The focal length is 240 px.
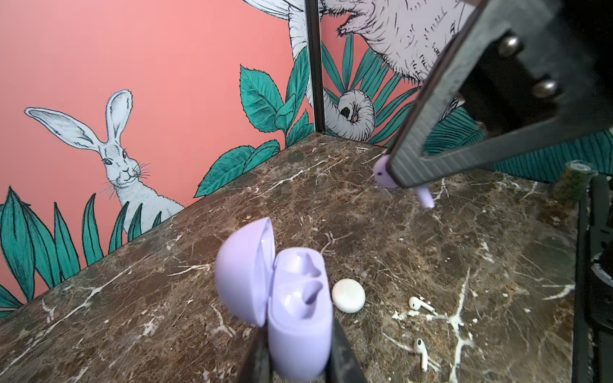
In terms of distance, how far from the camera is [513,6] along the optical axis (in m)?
0.094

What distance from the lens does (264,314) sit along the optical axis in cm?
7.4

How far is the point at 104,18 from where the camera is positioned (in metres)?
0.453

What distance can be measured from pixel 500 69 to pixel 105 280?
0.625 metres

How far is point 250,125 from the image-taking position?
770 millimetres

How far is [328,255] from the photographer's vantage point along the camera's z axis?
17.75 inches

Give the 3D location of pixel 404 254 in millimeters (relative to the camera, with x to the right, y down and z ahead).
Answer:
(174, 105, 435)

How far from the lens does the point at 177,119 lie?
23.49 inches

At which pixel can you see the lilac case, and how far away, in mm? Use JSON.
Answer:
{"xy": [298, 320], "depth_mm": 69}

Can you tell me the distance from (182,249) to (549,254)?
2.183ft

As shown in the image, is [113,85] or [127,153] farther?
[127,153]

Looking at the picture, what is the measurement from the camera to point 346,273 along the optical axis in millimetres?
416

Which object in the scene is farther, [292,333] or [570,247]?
[570,247]

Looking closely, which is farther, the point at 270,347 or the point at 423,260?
the point at 423,260

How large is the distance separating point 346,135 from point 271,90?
32.8 cm

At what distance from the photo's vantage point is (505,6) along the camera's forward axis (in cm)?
9.5

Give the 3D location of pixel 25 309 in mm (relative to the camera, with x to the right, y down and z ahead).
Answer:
(-512, 201, 424)

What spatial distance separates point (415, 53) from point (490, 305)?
0.604 meters

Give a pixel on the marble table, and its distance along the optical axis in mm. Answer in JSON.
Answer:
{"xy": [127, 320], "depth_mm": 386}
